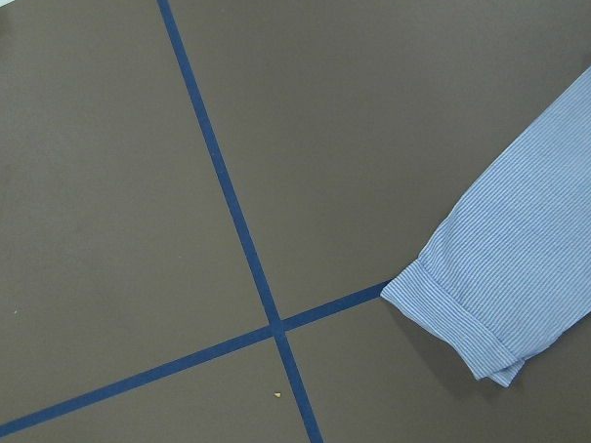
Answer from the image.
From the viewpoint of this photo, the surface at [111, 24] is 44.2 centimetres away.
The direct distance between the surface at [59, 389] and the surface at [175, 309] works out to 12.1 centimetres.
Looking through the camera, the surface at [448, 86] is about 39.5 centimetres away.
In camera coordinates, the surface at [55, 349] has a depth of 39.2 centimetres.
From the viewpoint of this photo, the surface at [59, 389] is 38.6 centimetres away.
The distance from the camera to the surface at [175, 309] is 38.7 centimetres.
